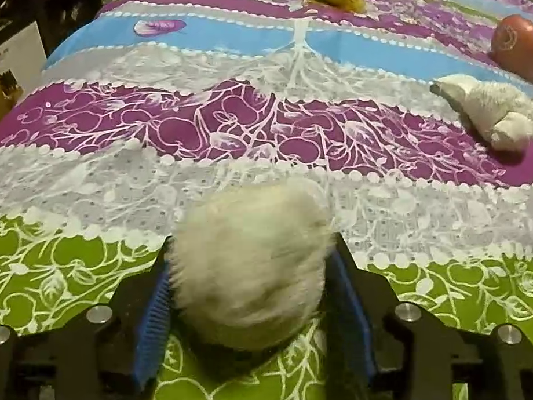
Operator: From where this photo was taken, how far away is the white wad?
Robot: Somewhere near 8.9 centimetres.
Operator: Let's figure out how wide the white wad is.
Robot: Somewhere near 4.5 centimetres.
